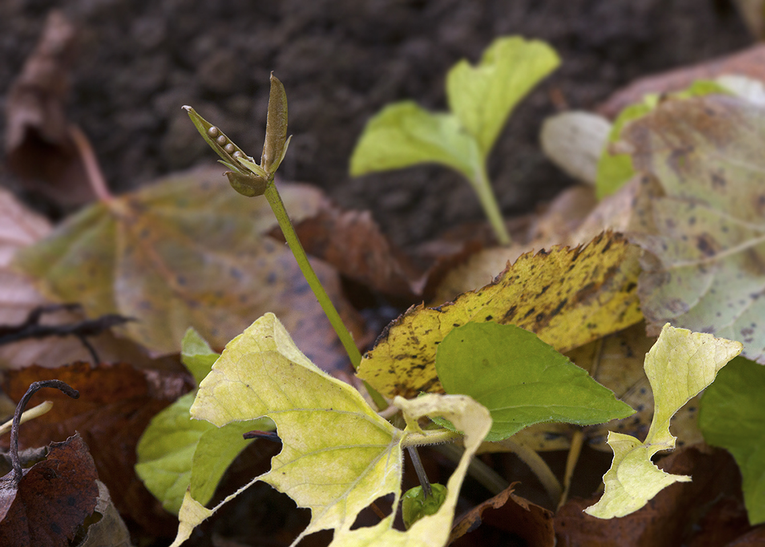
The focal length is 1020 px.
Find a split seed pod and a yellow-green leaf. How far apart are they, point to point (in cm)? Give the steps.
Split seed pod: pixel (275, 127), depth ≈ 11.3 cm
Yellow-green leaf: pixel (519, 301), depth ≈ 13.0 cm
Gap across the image ≈ 3.5 cm
Depth gap = 13.0 - 11.3 = 1.7 cm
Straight-line distance = √(gap across the image² + depth gap²) = √(3.5² + 1.7²) = 3.9 cm
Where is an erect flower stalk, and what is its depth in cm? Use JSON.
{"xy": [264, 186], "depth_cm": 11.4}
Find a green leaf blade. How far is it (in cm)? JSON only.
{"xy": [298, 419], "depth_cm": 12.0}
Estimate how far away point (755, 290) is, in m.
0.149
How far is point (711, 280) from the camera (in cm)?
14.9
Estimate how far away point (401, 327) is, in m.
0.124
